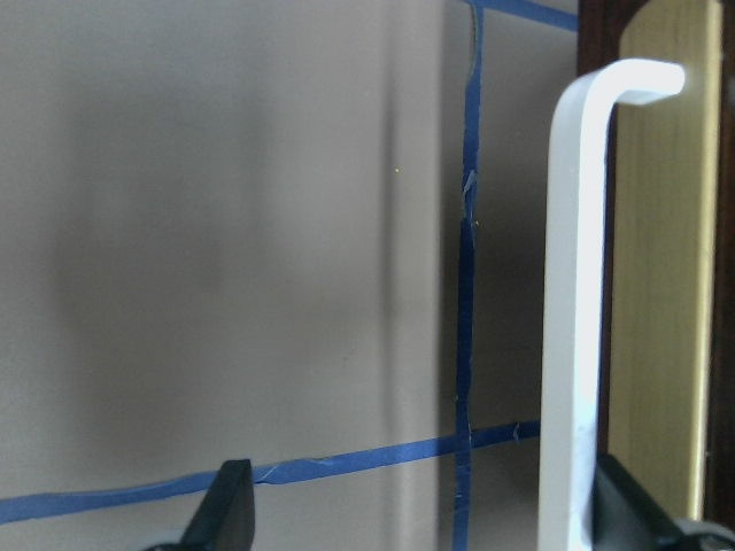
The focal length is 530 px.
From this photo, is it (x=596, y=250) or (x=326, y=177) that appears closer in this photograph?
(x=596, y=250)

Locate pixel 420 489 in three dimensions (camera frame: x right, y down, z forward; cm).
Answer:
(2.7, 11.5, 28.8)

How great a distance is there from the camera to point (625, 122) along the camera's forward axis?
0.157 metres

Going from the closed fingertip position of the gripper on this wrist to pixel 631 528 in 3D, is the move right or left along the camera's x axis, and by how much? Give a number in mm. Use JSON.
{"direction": "right", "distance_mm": 44}

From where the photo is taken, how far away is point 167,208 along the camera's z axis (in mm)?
227

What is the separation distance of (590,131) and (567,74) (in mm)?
222

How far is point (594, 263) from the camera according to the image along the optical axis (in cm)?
12.8

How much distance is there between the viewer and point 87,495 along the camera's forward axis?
219 millimetres

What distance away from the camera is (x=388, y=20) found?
10.53 inches

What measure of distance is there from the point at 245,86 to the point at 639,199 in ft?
0.560

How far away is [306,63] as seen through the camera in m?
0.250

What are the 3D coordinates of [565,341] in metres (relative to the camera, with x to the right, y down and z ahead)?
(0.048, 0.016, 0.131)

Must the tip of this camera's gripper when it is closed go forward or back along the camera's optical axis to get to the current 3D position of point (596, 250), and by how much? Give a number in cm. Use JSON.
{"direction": "back", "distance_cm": 3.3}

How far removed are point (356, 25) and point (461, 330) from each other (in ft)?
0.546

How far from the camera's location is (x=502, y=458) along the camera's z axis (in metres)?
0.312

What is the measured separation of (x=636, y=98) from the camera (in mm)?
142

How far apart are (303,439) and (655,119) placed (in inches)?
7.84

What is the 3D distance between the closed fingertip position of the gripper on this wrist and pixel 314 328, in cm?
11.1

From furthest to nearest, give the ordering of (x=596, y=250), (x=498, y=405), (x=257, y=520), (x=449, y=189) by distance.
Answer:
(x=498, y=405)
(x=449, y=189)
(x=257, y=520)
(x=596, y=250)

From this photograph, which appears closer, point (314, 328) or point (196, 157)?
point (196, 157)

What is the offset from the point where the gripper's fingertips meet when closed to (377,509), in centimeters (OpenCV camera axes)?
(-0.9, 6.3, 11.7)

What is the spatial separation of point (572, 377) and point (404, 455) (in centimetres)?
17.2

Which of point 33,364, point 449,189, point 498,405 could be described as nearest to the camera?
point 33,364

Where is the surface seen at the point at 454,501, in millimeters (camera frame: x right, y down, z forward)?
(47, 125, 298)

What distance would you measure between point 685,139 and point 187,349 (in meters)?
0.200

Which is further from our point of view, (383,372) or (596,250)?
(383,372)

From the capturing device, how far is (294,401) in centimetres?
25.6
